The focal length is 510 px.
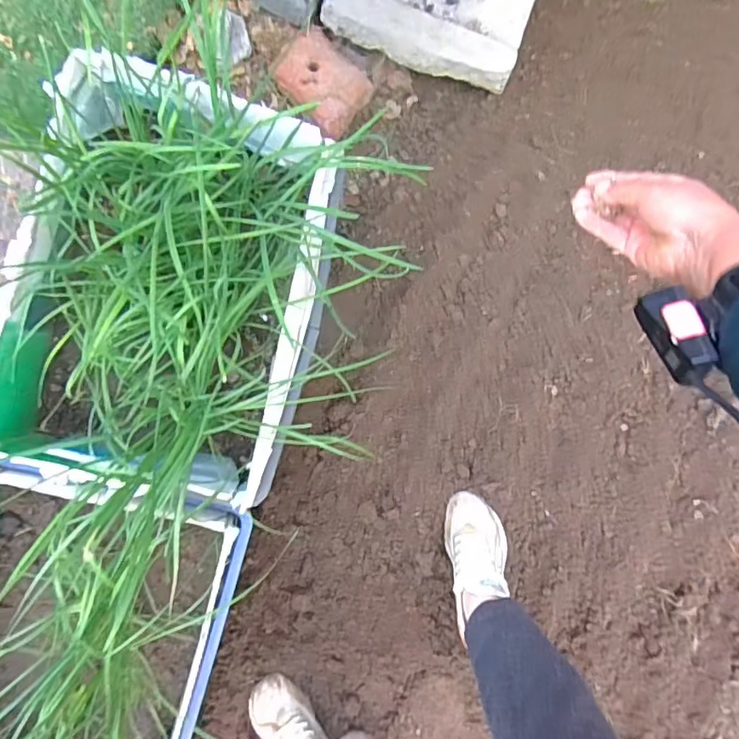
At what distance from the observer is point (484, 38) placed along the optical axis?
2.788 feet

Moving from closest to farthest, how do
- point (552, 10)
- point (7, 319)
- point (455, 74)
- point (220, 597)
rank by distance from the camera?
1. point (7, 319)
2. point (220, 597)
3. point (455, 74)
4. point (552, 10)

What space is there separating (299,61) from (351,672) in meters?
1.06

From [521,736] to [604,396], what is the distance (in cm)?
59.5

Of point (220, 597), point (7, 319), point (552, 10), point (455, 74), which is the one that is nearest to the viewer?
point (7, 319)

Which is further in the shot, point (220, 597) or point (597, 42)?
point (597, 42)

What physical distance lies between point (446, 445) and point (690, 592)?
0.56 m

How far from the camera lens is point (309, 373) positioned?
667mm

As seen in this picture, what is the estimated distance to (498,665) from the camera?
2.191ft

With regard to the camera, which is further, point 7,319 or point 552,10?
point 552,10

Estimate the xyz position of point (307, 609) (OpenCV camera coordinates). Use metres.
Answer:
(-0.109, 0.425, 0.910)

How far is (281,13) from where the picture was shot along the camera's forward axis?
87.0cm

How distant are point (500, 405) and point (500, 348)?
106 millimetres

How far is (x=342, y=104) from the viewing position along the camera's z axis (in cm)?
87.3

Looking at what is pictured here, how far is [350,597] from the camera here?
0.92 meters

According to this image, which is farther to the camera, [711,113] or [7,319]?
[711,113]

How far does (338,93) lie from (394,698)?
1077mm

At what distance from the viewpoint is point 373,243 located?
917 millimetres

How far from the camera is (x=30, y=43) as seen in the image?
2.674 feet

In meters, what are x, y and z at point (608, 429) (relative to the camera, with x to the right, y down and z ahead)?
(0.447, 0.112, 0.962)

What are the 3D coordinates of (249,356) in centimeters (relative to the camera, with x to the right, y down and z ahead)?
(-16.4, -1.8, 70.5)

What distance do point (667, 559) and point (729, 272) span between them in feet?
2.79

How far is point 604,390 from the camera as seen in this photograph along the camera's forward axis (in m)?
0.96
